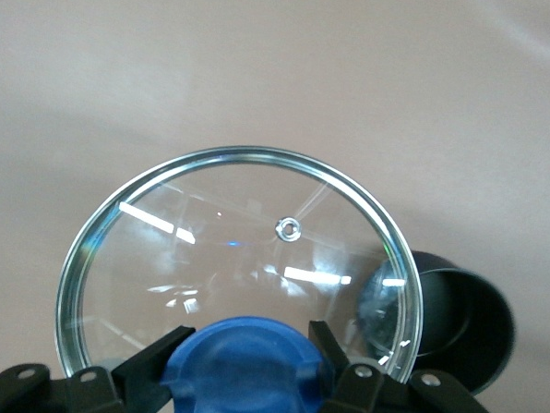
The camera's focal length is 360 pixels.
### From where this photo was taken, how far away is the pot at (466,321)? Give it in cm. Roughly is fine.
47 cm

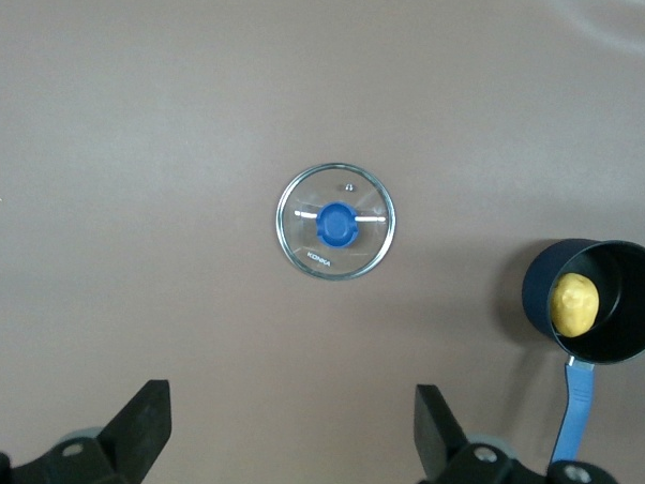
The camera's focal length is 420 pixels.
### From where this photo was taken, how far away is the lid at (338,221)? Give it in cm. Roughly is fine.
56 cm

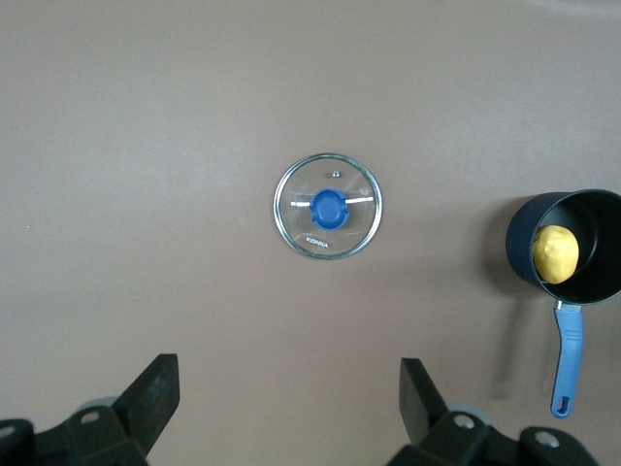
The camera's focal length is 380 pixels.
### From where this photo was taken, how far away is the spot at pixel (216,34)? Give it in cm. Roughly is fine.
58 cm

